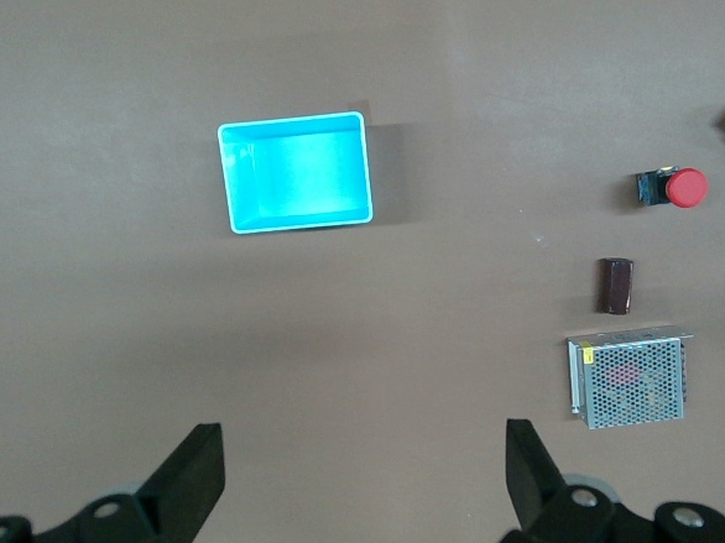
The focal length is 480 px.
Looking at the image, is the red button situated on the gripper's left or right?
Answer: From what I can see, right.
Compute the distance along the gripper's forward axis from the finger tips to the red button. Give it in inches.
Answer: 12.1 inches.
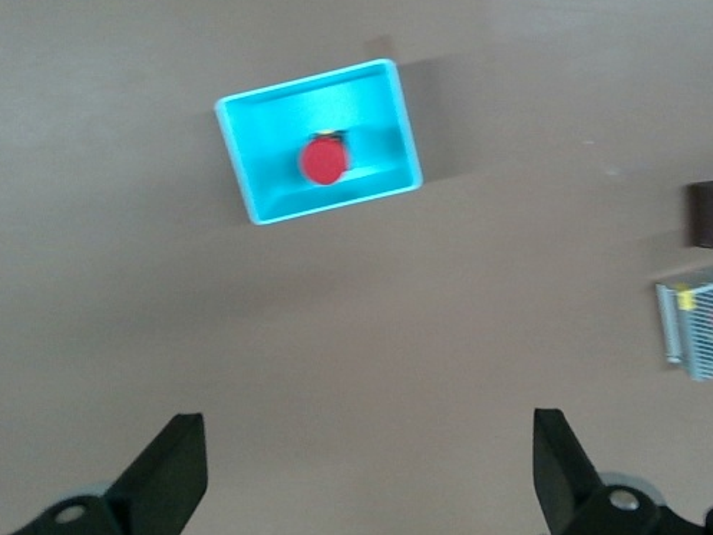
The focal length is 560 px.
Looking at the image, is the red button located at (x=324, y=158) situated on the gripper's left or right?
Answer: From what I can see, left.
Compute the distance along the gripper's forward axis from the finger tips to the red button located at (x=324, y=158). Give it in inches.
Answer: 11.4 inches.
